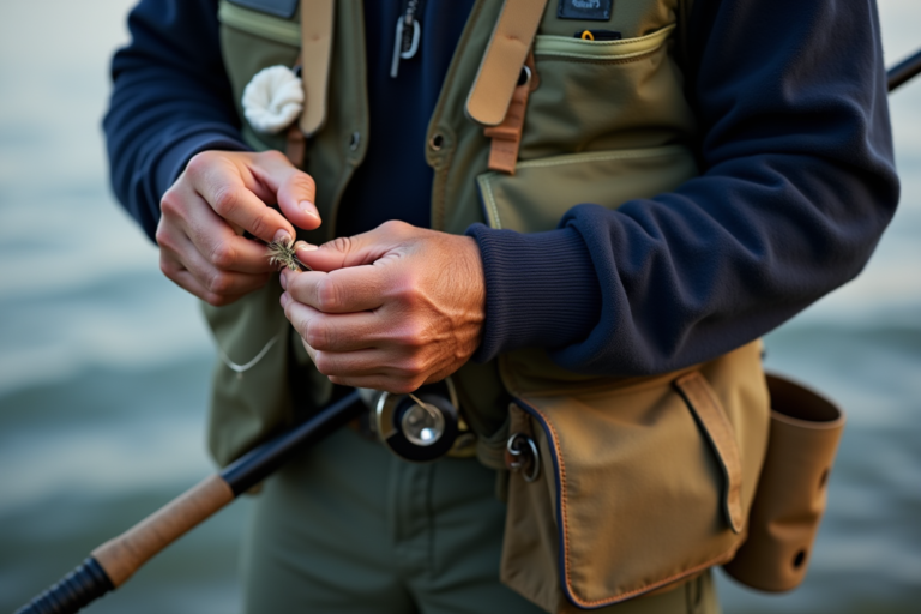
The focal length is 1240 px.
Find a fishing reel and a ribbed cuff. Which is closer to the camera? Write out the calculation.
Fishing reel: at (420, 421), depth: about 105.0 cm
Ribbed cuff: at (535, 289), depth: about 94.7 cm
Comparison: 94.7 < 105.0
Closer to the camera: ribbed cuff
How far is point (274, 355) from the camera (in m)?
1.135
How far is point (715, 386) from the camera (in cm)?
108.2
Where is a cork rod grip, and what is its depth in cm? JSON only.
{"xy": [161, 529], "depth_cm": 113.5}
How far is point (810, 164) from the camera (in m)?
0.977
